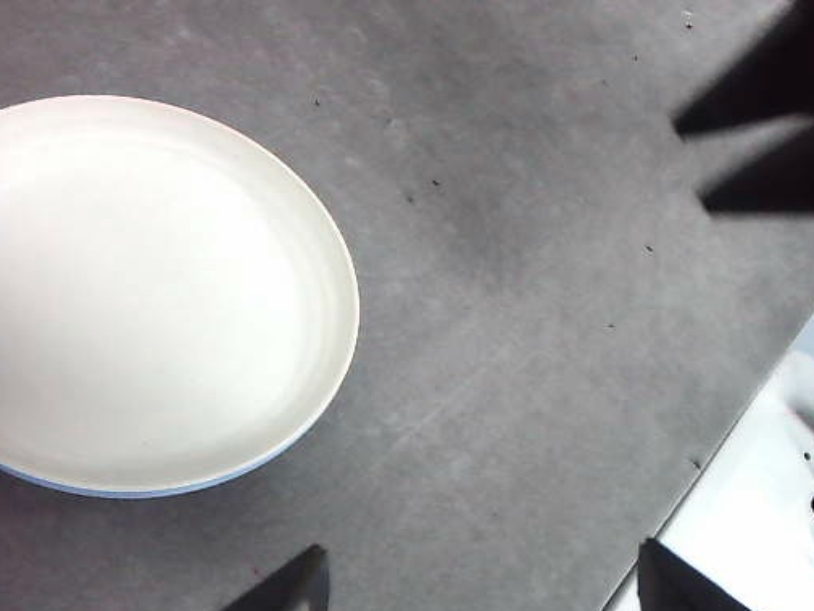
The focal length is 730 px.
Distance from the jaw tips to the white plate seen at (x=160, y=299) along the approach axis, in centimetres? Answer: 22 cm
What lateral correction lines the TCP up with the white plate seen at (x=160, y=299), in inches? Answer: 6 in to the left
